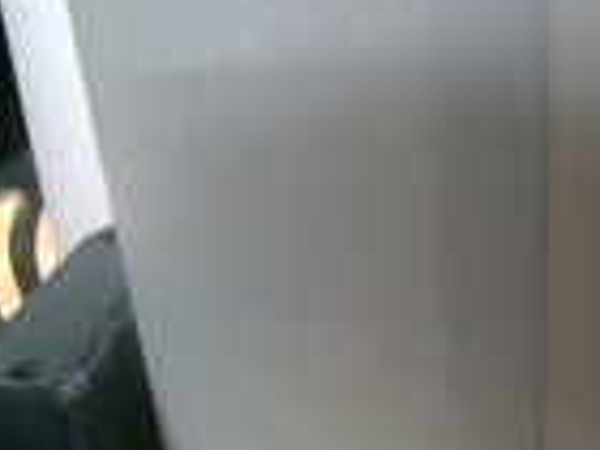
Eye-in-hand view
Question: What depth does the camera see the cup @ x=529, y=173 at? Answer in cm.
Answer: Measured from the camera, the cup @ x=529, y=173 is 4.7 centimetres away.

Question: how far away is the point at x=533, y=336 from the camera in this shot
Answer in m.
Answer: The point at x=533, y=336 is at a depth of 0.051 metres.

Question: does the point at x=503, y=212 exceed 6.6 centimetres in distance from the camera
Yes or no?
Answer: no

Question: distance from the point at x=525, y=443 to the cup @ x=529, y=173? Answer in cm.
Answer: Going straight from the point at x=525, y=443 to the cup @ x=529, y=173 covers 1.7 centimetres.

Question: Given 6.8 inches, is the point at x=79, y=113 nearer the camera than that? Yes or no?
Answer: no

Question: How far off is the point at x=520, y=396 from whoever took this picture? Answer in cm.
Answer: In camera coordinates, the point at x=520, y=396 has a depth of 5.3 centimetres.

